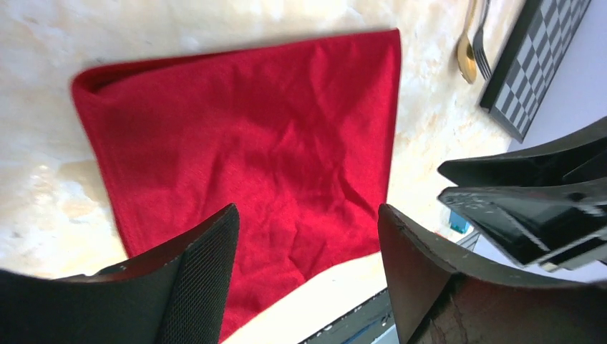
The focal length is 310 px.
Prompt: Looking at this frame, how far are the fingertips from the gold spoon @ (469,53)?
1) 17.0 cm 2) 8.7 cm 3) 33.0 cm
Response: 3

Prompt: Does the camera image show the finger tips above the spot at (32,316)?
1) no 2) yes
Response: 2

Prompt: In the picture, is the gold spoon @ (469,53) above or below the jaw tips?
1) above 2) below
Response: 1

